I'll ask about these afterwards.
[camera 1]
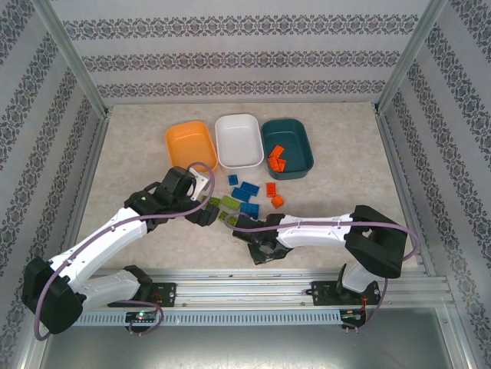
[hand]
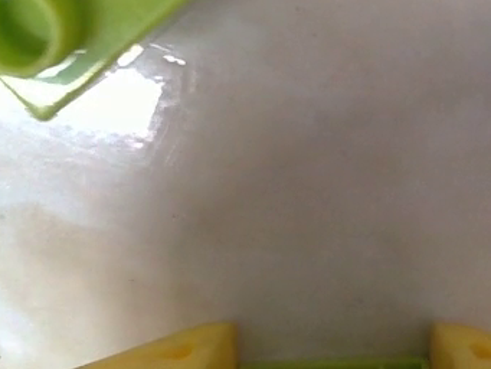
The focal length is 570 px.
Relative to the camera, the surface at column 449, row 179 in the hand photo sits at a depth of 7.8 cm.
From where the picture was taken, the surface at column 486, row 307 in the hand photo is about 8.6 cm away.
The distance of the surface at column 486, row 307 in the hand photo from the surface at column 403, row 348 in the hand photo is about 1.5 cm.
